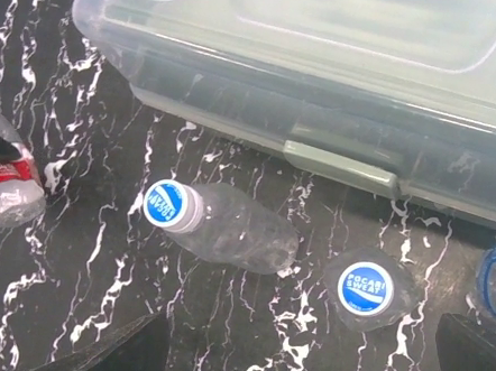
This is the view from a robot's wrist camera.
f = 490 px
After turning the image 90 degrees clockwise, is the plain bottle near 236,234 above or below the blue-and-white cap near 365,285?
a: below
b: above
b
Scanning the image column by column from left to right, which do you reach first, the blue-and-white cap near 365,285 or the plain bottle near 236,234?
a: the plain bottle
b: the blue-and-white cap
a
